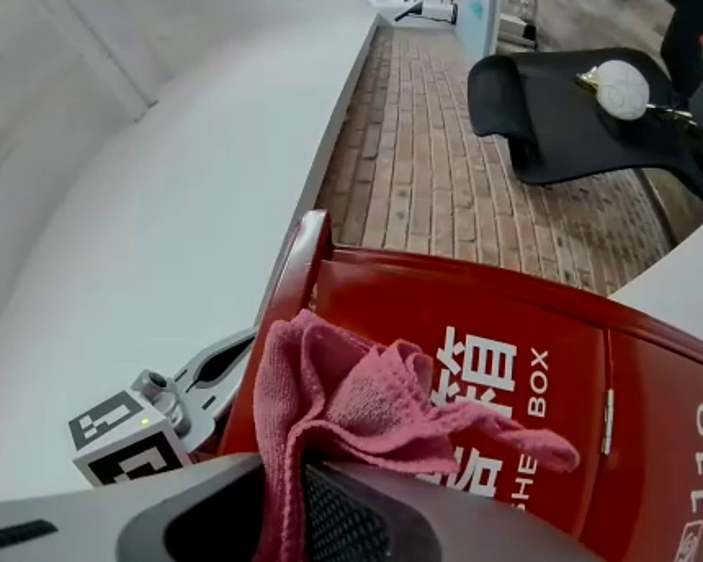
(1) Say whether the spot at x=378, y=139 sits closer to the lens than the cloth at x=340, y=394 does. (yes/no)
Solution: No
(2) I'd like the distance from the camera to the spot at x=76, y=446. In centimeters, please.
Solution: Approx. 6.4 cm
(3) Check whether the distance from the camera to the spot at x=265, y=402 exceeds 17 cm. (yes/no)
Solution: No
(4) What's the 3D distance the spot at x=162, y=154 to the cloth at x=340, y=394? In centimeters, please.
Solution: Approx. 122.3 cm
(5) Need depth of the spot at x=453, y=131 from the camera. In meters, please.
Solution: Approx. 0.925 m
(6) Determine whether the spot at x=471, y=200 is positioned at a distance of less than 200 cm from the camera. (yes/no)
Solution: Yes
